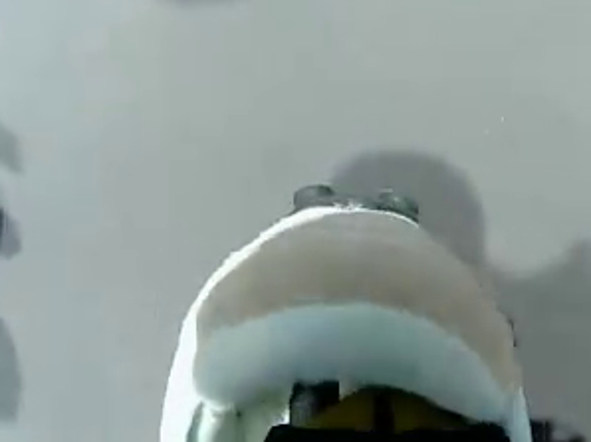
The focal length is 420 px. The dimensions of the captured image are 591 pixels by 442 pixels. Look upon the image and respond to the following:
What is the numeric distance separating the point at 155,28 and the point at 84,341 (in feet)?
0.559

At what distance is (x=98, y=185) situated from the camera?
0.205 metres

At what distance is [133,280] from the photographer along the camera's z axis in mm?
189

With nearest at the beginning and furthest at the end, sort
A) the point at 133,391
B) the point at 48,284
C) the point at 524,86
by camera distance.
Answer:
the point at 524,86 < the point at 133,391 < the point at 48,284

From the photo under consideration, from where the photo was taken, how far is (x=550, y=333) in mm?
139

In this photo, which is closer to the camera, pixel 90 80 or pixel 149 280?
pixel 149 280

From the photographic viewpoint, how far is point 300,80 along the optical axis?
18.5 cm

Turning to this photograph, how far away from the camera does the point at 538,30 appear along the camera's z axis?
0.161 meters

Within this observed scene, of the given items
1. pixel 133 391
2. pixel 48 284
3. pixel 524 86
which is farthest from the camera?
pixel 48 284

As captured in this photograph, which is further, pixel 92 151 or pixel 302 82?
pixel 92 151

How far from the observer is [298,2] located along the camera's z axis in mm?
194

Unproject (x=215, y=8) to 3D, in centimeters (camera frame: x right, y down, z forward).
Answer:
(-5.0, -11.4, 20.7)

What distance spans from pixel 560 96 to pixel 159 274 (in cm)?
19.8

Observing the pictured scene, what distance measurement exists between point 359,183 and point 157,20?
0.156m

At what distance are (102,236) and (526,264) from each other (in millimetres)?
197

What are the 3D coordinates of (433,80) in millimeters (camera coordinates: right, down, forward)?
(58, -62, 169)

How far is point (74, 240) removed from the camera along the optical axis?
20.4 cm

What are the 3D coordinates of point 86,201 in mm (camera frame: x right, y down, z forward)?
(-114, -11, 206)

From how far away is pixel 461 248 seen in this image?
6.08 inches

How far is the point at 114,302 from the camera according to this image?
19.1 centimetres

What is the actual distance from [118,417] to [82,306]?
0.189ft

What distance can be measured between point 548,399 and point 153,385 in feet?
0.568

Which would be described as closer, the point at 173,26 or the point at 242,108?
the point at 242,108
